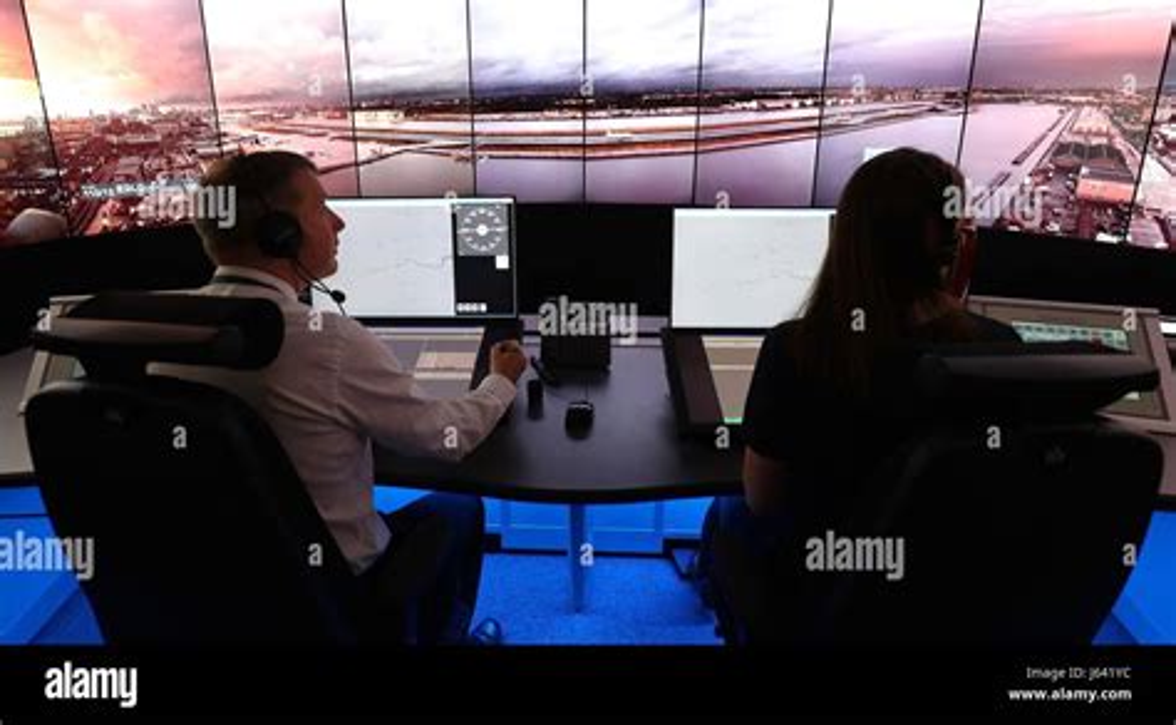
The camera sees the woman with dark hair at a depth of 5 feet.
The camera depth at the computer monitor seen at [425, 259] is 8 feet.
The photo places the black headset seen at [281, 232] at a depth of 5 feet.
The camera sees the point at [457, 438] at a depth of 6 feet.
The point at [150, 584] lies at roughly 5 feet from the camera.
